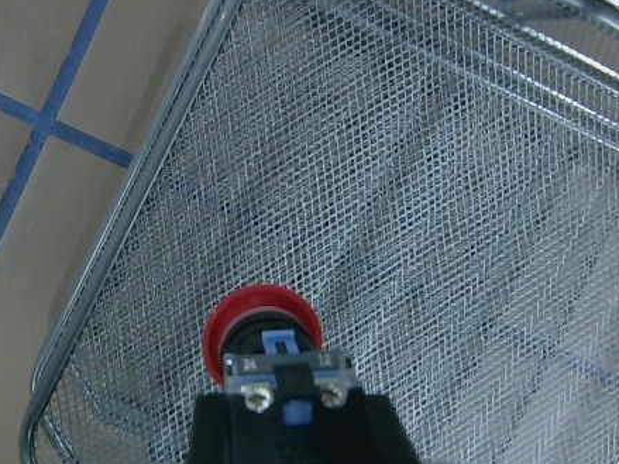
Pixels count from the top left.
[INFO] the button at pixel x=258, y=319 depth along approach from fingertips (m): 0.044
[INFO] vertical aim offset for the button at pixel x=258, y=319, gripper frame (m; use signs: + is down): -0.016
